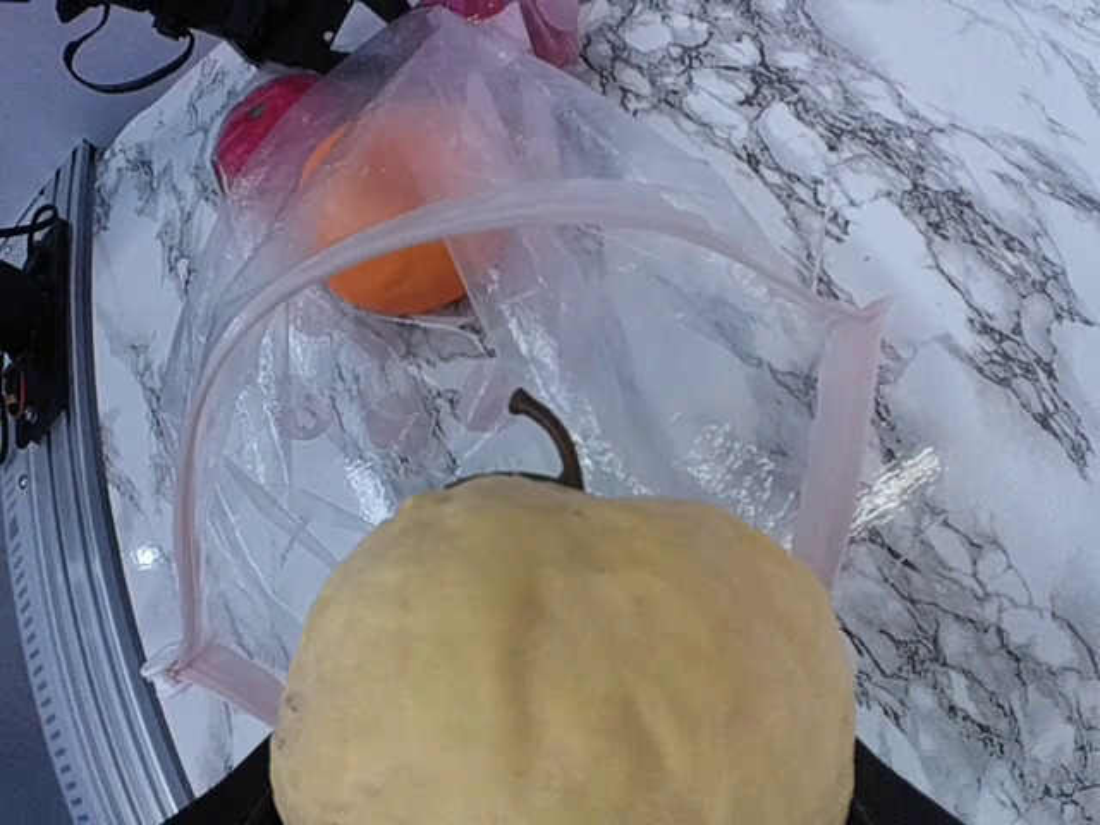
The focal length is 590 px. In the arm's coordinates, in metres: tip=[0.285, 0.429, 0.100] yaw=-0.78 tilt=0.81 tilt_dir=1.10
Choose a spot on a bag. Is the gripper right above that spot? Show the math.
Bag: pixel (631, 299)
Spot straight below the gripper: (542, 708)
Error right in the image ≈ 0.009 m
Error up in the image ≈ 0.119 m
Image right, in the arm's axes = (cos(yaw), sin(yaw)) = (cos(-0.78), sin(-0.78)) = (0.711, -0.703)
Image up, in the arm's axes = (-sin(yaw), cos(yaw)) = (0.703, 0.711)
Move = error right × image right + error up × image up = 0.009 × (0.711, -0.703) + 0.119 × (0.703, 0.711) = (0.090, 0.078) m
Target = tip + move = (0.285, 0.429) + (0.090, 0.078) = (0.375, 0.507) m
Distance to move = √(0.090² + 0.078²) = 0.119 m
Lined up (within 0.02 m)? 0.119 ≥ 0.02, so no
